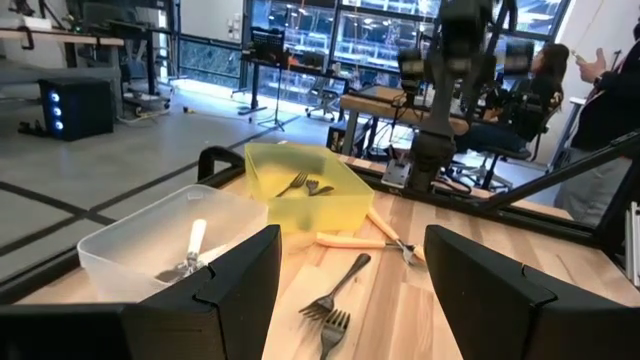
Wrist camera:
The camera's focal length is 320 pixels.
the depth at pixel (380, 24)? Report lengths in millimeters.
4004 millimeters.
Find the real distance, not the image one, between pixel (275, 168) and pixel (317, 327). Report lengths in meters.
0.414 meters.
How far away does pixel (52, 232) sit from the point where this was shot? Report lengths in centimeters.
167.2 centimeters.
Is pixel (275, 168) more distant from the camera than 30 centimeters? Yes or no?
Yes.
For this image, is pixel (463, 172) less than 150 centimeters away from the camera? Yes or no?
No.
